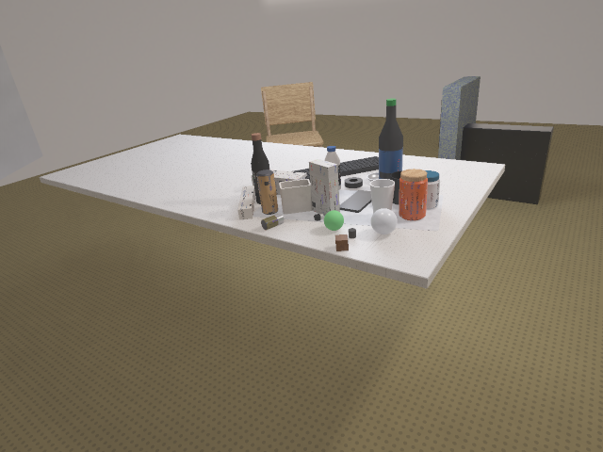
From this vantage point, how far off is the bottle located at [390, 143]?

4 feet

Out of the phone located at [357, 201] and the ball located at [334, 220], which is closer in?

the ball

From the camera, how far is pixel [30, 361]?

6 feet

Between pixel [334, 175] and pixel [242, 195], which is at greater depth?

pixel [242, 195]

